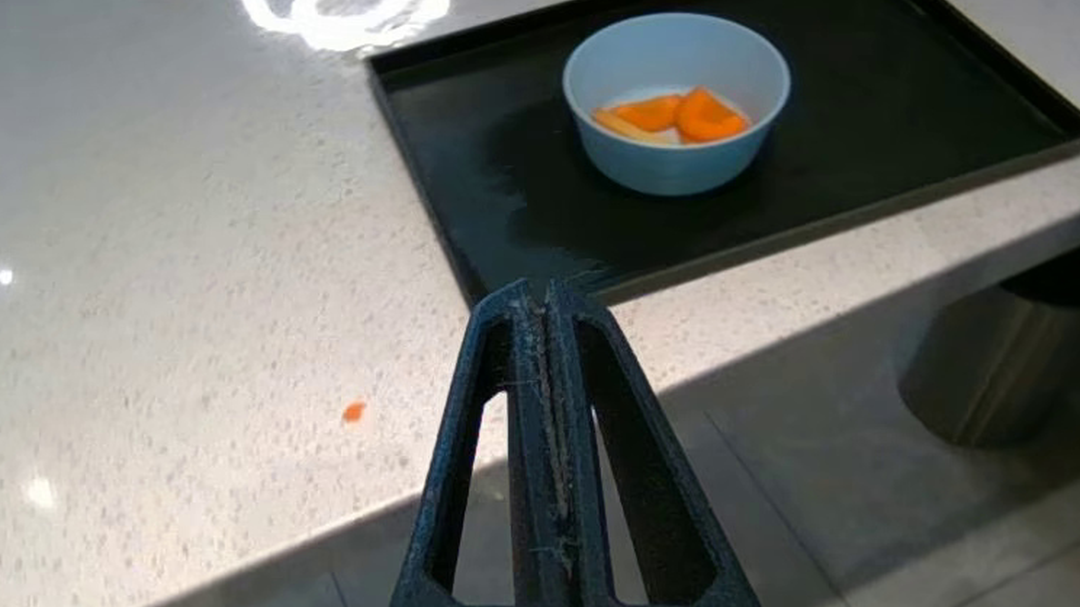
[request] Hey, how wide's the white bowl in mm? A rough figure will do. Use a full sentence.
[reply] In reality, the white bowl is 122 mm wide.
[request] Compute the depth of the trash bin in camera coordinates. Give it in mm. A rough figure will do. Use a full sentence.
[reply] In camera coordinates, the trash bin has a depth of 1184 mm.
[request] distance camera the white bowl
Give it in mm. A rough figure will do. Use a full sentence.
[reply] The white bowl appears at a camera distance of 568 mm.
